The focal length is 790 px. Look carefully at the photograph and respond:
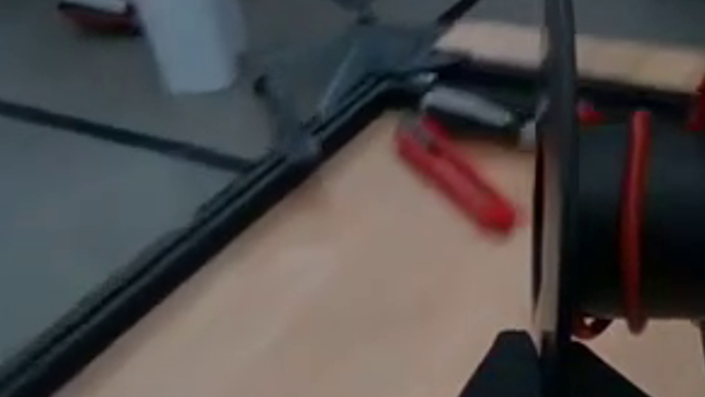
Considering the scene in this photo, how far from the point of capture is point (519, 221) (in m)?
0.505

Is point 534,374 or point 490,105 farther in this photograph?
point 490,105

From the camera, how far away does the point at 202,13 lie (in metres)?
2.516

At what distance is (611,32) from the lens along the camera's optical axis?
2.566 m

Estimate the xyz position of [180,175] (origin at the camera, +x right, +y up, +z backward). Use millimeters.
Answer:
(-447, 58, -2207)

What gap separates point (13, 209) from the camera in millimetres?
2192

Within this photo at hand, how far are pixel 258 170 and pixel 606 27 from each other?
2.308m

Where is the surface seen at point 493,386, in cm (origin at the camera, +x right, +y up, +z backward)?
(1.6, -2.1, -8.5)

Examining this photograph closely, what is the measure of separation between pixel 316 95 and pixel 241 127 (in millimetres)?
244

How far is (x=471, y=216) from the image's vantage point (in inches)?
20.37

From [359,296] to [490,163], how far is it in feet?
0.521

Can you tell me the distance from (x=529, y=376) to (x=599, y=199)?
3.2 centimetres

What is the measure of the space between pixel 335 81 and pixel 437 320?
201.0 centimetres

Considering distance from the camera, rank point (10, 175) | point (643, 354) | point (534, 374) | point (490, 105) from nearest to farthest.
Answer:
1. point (534, 374)
2. point (643, 354)
3. point (490, 105)
4. point (10, 175)

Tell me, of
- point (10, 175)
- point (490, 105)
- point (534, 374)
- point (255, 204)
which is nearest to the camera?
point (534, 374)

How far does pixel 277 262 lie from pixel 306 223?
0.140ft

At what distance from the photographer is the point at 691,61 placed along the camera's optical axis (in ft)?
2.117

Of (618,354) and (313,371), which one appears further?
(313,371)

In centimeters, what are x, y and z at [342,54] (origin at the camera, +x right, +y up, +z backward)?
(-2.0, 45.7, -257.1)

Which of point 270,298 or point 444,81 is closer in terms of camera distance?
point 270,298

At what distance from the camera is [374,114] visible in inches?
25.44

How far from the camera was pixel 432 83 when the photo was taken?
0.646 m

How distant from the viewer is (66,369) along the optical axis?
450mm
